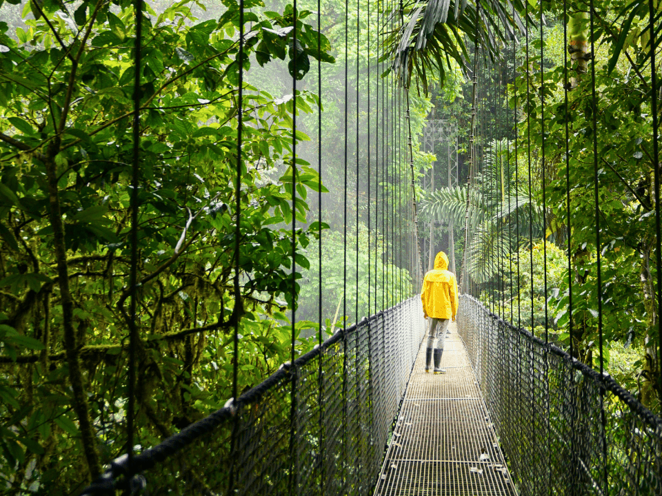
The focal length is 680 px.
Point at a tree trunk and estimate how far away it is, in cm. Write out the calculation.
Position in the image: (68, 328)
Edges: (52, 153), (92, 479)
Size in the image = √((92 − 52)² + (479 − 153)²) = 328 px
Real size ≈ 221.8 cm
Distance = focal length × real size ÷ size in the image = 680 × 221.8 ÷ 328 = 459.8 cm
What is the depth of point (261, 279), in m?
5.981
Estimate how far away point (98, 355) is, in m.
5.784
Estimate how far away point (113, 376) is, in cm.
591.0
